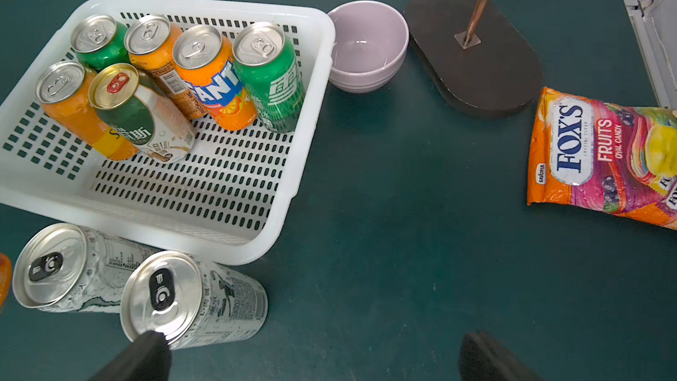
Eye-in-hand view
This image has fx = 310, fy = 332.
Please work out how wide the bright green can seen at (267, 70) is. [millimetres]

59 millimetres

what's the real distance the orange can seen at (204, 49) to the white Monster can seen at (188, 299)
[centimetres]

23.5 centimetres

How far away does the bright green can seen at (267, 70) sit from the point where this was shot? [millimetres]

304 millimetres

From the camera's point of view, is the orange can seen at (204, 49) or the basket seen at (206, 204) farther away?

the basket

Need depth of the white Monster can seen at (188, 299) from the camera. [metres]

0.191 metres

